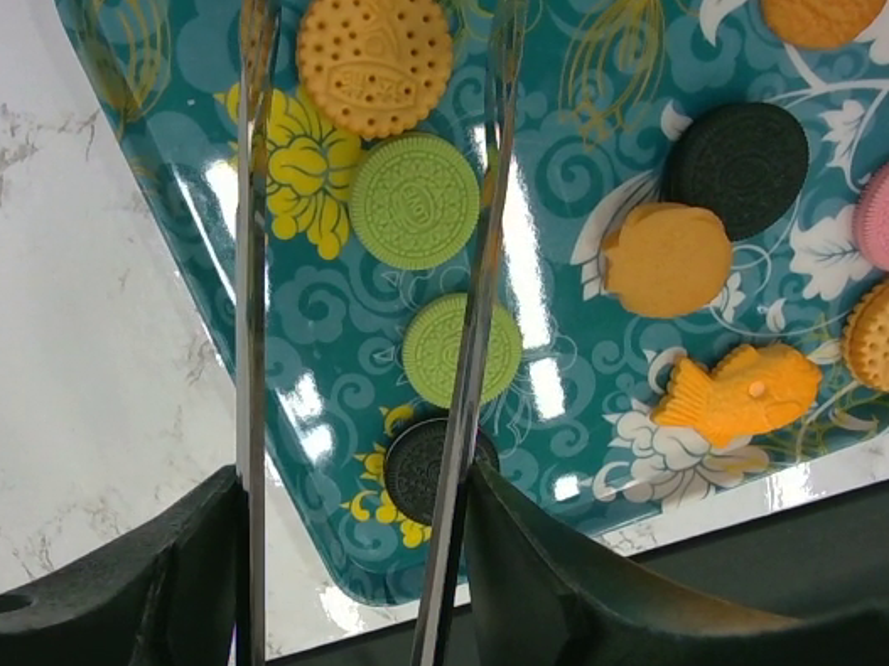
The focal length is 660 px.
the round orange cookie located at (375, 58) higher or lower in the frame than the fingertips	higher
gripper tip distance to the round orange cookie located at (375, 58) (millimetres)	135
